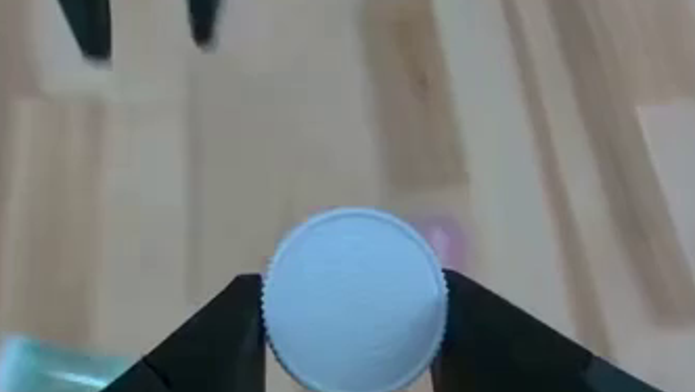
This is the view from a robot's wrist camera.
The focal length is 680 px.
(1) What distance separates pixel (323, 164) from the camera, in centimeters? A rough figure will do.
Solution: 33 cm
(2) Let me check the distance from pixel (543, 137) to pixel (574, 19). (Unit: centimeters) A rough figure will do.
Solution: 8 cm
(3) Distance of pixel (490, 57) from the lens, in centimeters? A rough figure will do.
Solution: 36 cm
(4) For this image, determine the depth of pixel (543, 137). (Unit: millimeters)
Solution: 344 mm
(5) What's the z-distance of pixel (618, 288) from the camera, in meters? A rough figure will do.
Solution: 0.31 m
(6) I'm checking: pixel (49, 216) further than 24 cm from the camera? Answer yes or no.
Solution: yes
